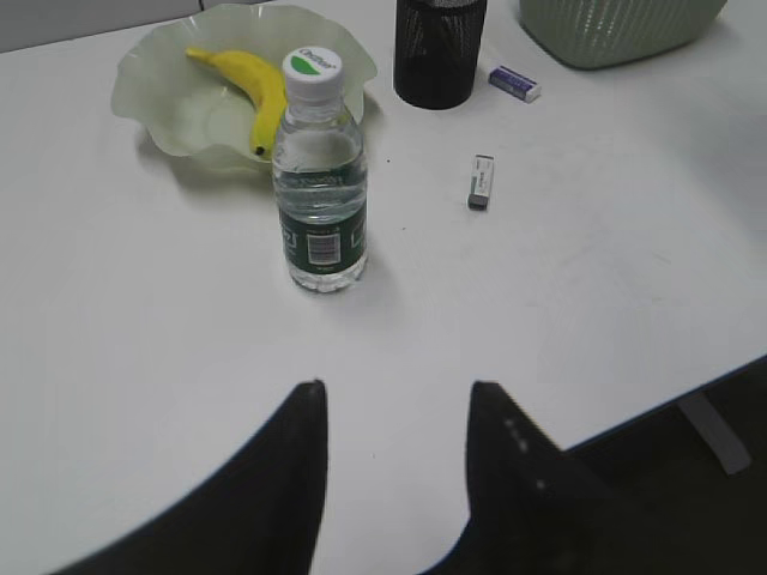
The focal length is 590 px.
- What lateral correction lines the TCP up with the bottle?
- left by 42 mm
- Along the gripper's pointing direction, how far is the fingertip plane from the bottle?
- 231 mm
